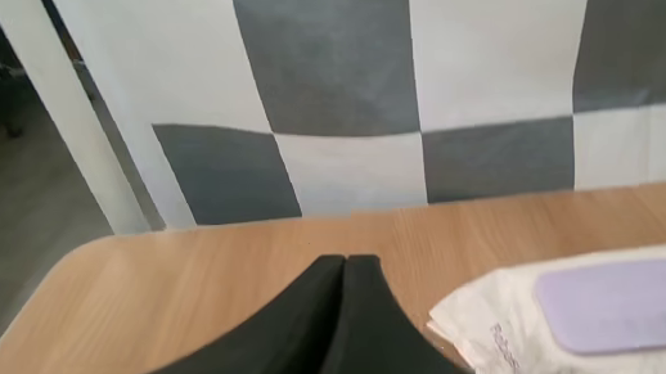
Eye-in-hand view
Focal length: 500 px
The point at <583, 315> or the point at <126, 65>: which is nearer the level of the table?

point at <583, 315>

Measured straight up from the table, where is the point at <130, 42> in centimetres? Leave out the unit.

18.9

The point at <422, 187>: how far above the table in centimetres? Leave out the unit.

1.7

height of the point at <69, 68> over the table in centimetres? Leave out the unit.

15.9

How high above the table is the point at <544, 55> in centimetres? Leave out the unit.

14.4

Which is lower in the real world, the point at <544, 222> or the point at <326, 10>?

point at <544, 222>

